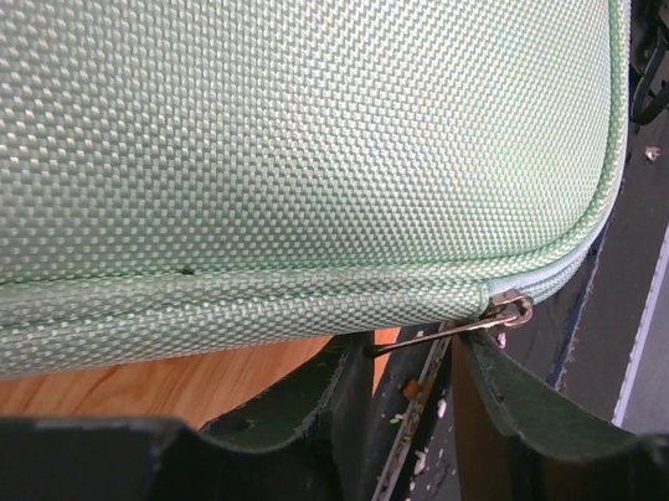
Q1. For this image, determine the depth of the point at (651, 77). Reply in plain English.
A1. Approximately 27.5cm.

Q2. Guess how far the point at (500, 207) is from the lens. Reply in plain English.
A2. The point at (500, 207) sits about 11.6cm away.

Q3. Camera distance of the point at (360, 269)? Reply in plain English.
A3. Roughly 10.3cm from the viewpoint.

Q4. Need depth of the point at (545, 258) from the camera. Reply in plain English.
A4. About 12.1cm.

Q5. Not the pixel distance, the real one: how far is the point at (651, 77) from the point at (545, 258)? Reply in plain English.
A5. Best guess: 22.1cm.

